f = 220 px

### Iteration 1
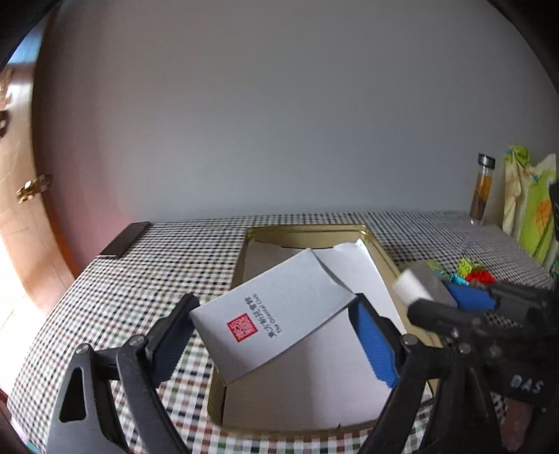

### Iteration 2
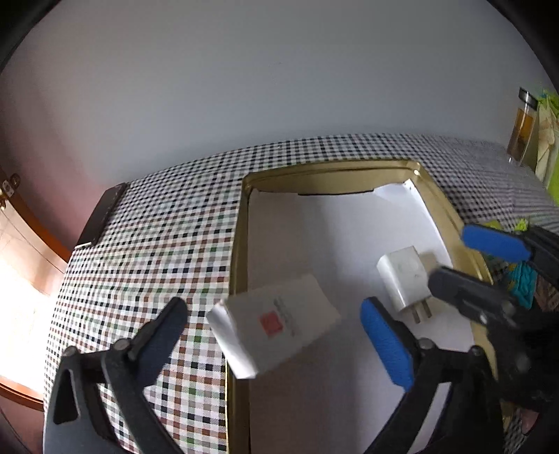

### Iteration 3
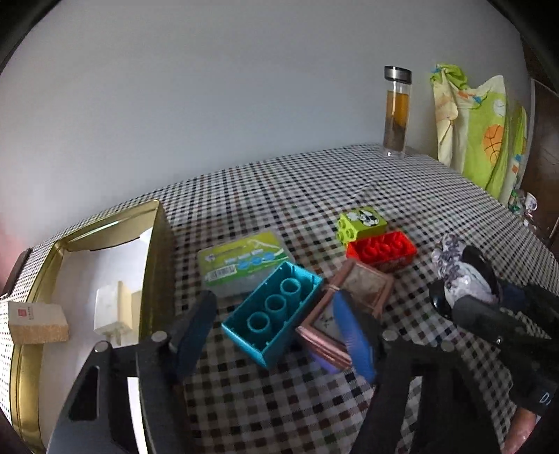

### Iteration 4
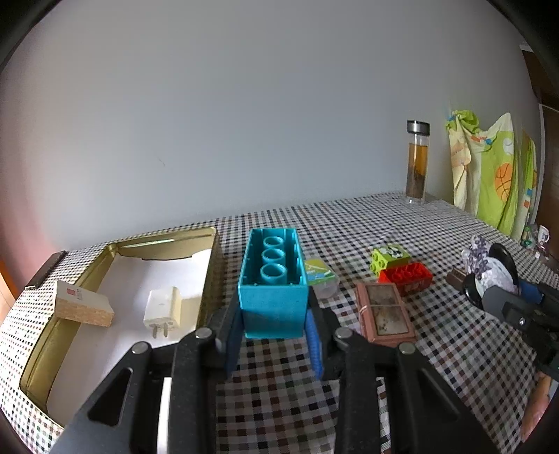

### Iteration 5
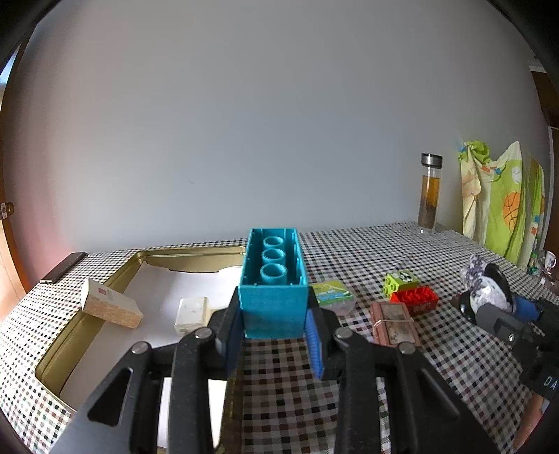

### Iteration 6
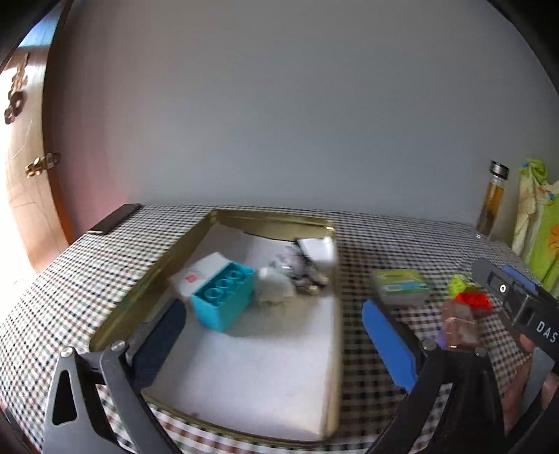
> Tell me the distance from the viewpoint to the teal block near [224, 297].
18.4 cm
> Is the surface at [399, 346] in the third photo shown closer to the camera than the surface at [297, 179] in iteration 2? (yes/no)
yes
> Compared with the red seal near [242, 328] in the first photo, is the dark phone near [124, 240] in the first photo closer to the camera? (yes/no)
no
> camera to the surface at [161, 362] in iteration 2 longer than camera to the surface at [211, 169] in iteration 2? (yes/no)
no
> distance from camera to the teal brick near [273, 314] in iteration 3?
12.0 cm
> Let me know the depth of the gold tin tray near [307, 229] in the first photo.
34.8 cm
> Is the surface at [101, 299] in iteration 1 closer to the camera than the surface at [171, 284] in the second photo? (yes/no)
no
